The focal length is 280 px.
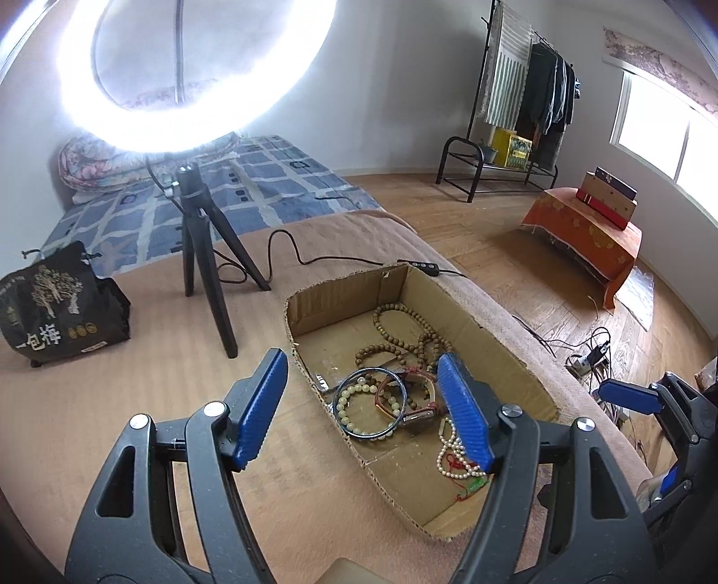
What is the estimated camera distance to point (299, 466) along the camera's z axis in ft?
0.676

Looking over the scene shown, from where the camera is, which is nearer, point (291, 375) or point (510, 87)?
point (291, 375)

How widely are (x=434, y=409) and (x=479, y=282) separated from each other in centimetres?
90.2

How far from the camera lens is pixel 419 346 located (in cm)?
30.6

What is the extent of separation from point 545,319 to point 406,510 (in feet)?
3.271

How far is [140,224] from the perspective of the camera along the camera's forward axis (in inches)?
19.87

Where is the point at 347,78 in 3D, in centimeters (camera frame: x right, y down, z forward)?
(-6.7, -119.8, 127.3)

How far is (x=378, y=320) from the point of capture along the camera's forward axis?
341 millimetres

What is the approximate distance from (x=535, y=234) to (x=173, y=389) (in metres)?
1.869

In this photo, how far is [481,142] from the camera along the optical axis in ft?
5.590

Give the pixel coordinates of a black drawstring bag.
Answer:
[59,306]

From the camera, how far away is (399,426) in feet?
0.794

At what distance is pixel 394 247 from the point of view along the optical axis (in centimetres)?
49.3

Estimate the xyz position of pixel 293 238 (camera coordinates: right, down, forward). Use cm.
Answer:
(-11.8, -8.5, 48.3)

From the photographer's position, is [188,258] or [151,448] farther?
[188,258]

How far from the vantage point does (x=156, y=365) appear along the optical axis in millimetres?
255

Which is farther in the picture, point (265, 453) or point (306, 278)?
point (306, 278)

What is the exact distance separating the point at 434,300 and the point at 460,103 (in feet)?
6.954
